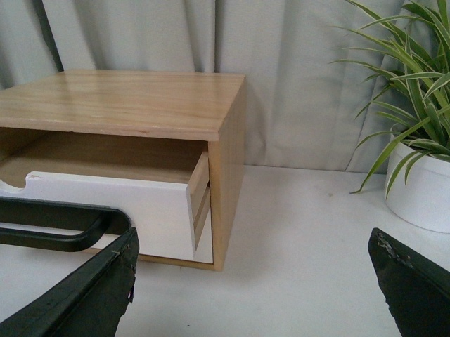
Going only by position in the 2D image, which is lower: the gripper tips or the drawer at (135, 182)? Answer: In the 2D image, the gripper tips appear lower than the drawer at (135, 182).
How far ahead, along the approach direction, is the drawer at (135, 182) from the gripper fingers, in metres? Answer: Roughly 0.108 metres ahead of the tips.
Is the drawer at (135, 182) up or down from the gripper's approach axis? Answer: Shift down.
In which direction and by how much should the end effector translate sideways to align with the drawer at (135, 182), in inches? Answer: Should be 3.1 inches left.
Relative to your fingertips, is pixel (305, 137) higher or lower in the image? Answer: Pixel (305, 137) is higher in the image.
